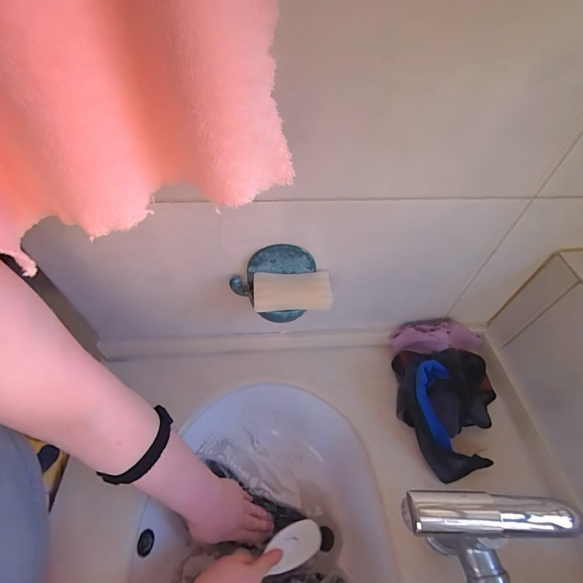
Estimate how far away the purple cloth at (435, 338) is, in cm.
54.6
